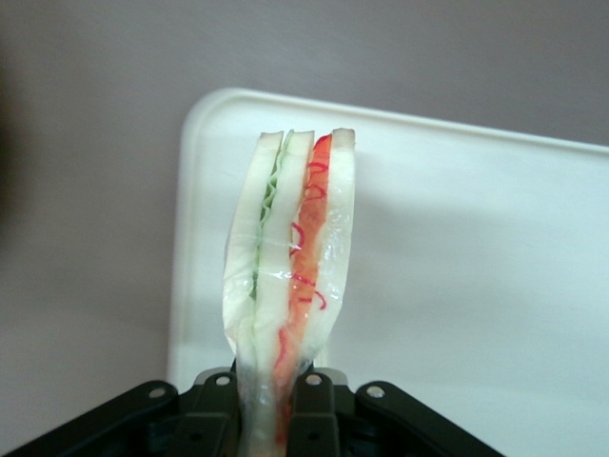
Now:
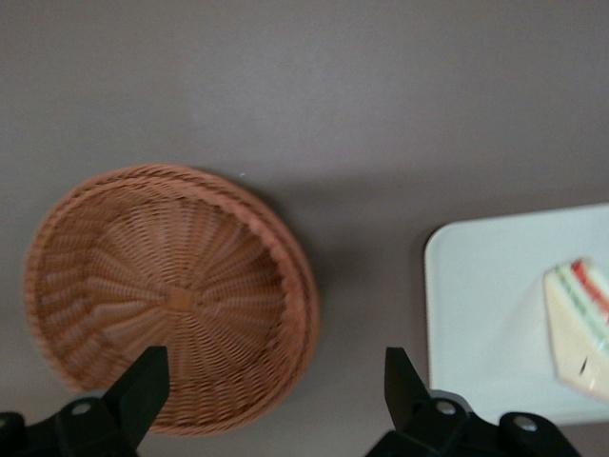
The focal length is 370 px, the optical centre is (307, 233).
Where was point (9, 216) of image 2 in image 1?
out of view
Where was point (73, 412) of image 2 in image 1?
on the gripper
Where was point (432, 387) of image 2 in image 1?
[178, 371]
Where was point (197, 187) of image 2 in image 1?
out of view
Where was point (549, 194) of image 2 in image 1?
[418, 95]
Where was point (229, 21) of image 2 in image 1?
out of view
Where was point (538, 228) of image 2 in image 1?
[387, 151]
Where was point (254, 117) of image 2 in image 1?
out of view
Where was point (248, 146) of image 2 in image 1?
out of view
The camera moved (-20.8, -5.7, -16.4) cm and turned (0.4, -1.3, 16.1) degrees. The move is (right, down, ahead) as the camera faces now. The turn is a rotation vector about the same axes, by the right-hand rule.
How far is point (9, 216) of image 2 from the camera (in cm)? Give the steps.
Same point in image 1: out of view, so can't triangulate
Depth ≈ 39.7 cm
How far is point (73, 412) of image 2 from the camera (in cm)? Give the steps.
Same point in image 1: it moves with the camera, so can't triangulate
Depth ≈ 10.1 cm
